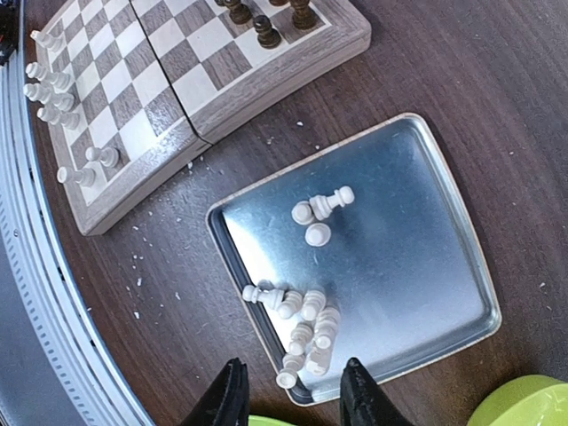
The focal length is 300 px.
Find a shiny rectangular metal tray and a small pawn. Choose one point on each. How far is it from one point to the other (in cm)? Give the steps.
Shiny rectangular metal tray: pixel (401, 265), depth ≈ 19.7 cm
Small pawn: pixel (272, 297), depth ≈ 20.0 cm
Difference across the image ≈ 9.1 cm
Depth difference = 20.0 − 19.7 = 0.3 cm
Distance = √(difference across the image² + depth difference²) = √(9.1² + 0.3²) = 9.1 cm
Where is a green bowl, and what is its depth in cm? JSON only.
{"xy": [506, 410], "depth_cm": 13.5}
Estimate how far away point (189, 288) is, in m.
0.228
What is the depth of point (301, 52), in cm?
18.4
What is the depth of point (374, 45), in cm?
19.9
